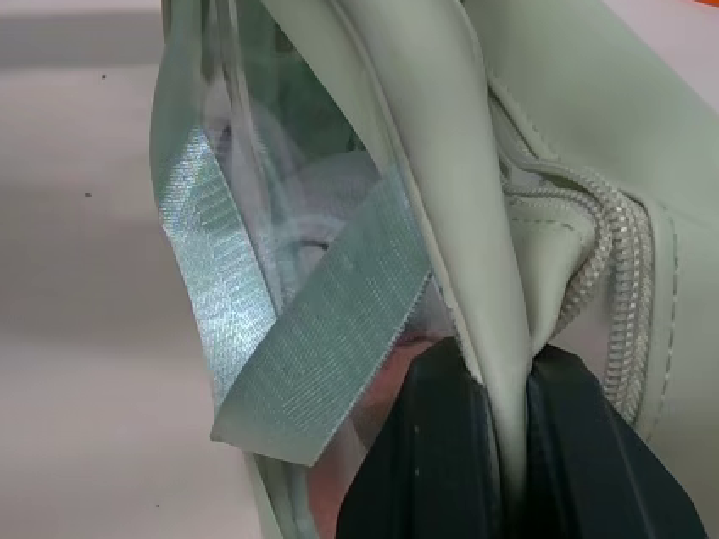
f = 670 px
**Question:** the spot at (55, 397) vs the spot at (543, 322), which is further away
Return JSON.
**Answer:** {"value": "spot at (55, 397)"}

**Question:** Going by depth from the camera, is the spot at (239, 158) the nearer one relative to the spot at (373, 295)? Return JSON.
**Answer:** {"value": false}

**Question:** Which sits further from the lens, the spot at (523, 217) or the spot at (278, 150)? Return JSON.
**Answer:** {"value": "spot at (278, 150)"}

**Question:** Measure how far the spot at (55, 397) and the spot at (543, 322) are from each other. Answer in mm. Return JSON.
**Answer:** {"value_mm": 198}

